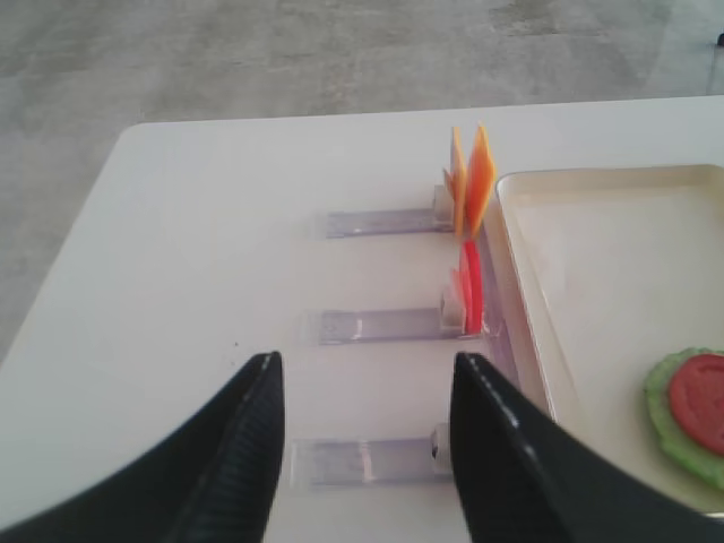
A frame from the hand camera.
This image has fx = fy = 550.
The axial distance from the jaws to the slice at pixel (x=481, y=172) is 40.4 cm.
To line the gripper up with the slice at pixel (x=481, y=172), it needs to move 11.3 cm to the right.
